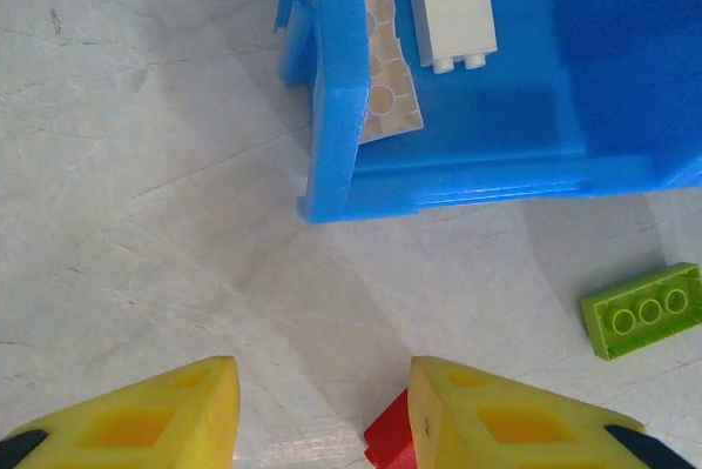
Which side should I shove the bright blue plastic three-compartment tray at [582, 108] from, right or left, so it slides out of the frame across the more distant side edge?
=> right
If a sideways scanning beam hits the red lego at [390, 451] after the green brick at [635, 314], is it travelling toward the right or left?
=> left
Relative to the green brick at [635, 314], does the gripper go toward or away from it when sliding slightly right in the camera's view?
=> toward
Which way, left or right, should the robot turn its wrist to bring the bright blue plastic three-compartment tray at [582, 108] to the middle of the picture?
=> right
